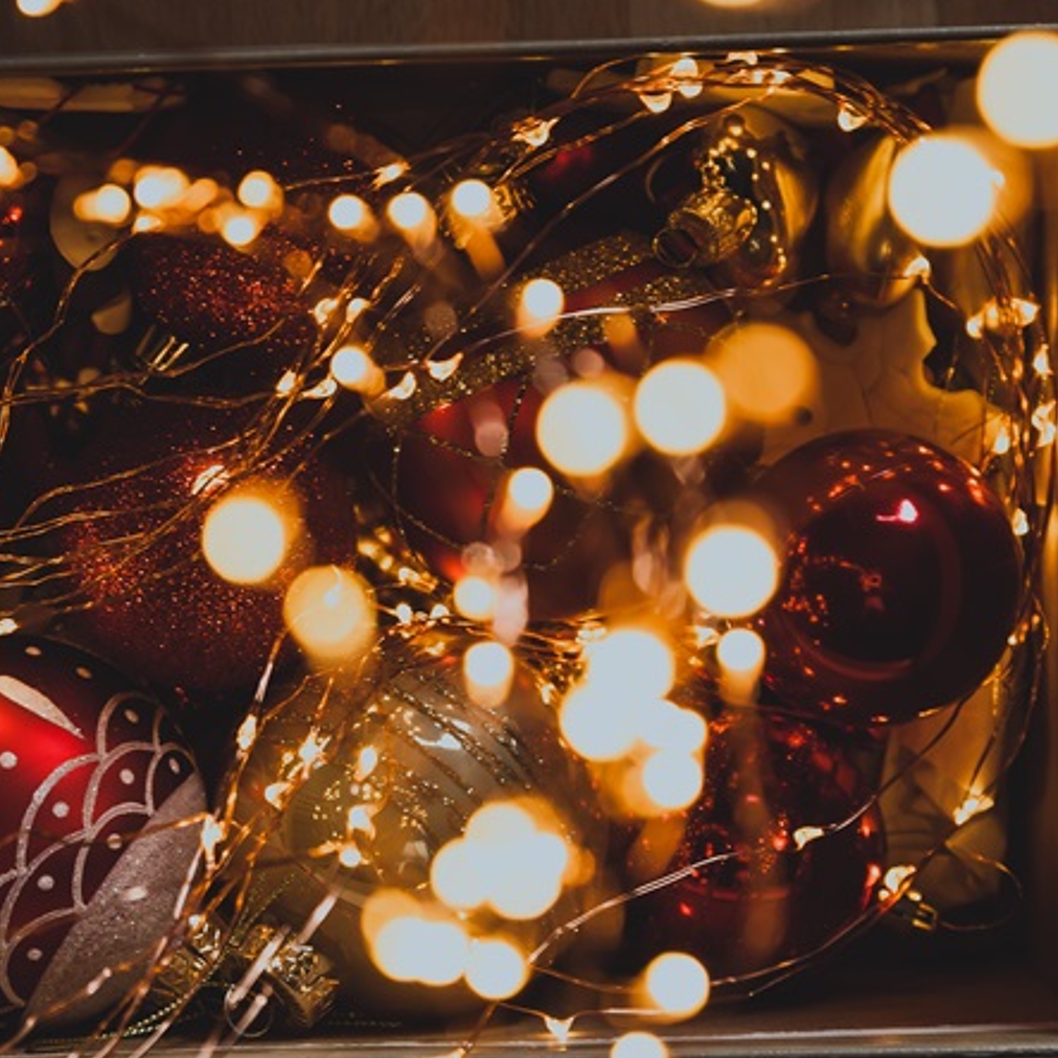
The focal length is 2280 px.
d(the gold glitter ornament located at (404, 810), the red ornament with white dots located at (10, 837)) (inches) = 3
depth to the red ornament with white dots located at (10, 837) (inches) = 18
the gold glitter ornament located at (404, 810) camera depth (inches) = 18
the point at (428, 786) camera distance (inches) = 18
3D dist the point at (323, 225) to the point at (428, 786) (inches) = 5
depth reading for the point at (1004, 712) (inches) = 20
